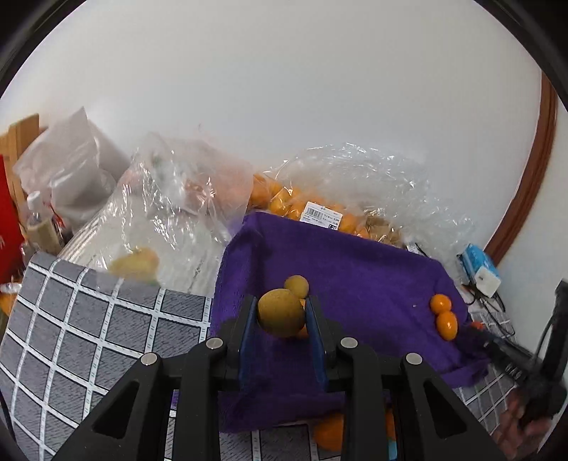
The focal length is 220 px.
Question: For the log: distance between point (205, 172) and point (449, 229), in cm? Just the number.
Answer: 47.2

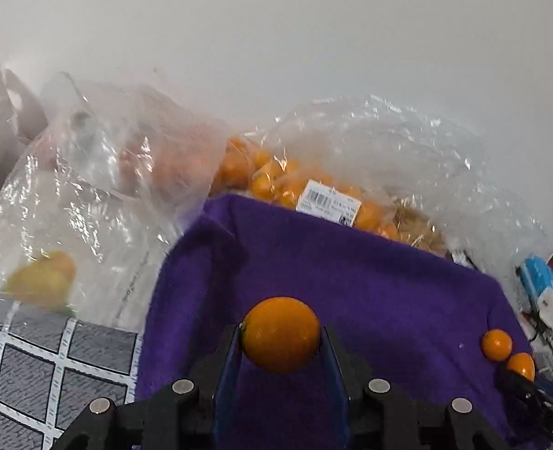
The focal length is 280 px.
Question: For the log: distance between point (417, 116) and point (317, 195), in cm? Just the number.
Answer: 16.1

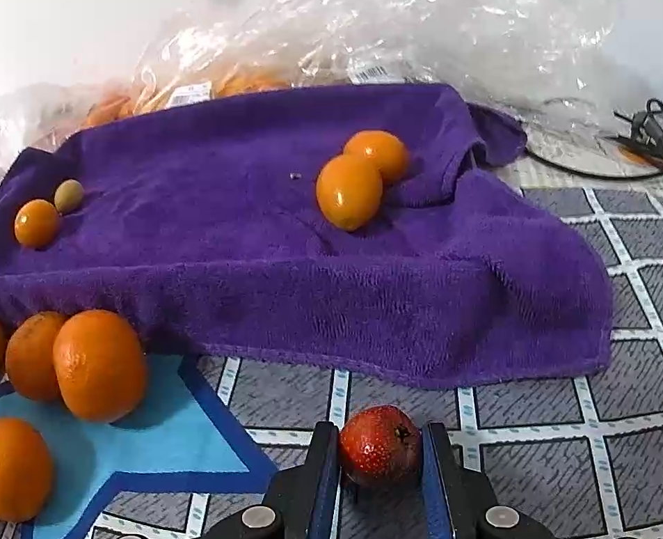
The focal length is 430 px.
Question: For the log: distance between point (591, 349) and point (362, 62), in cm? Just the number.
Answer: 27.6

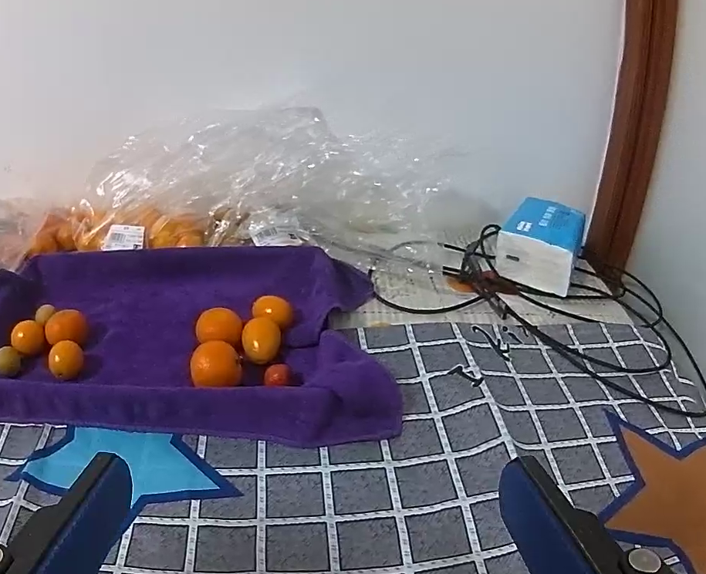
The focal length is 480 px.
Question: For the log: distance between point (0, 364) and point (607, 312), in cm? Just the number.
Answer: 61.7

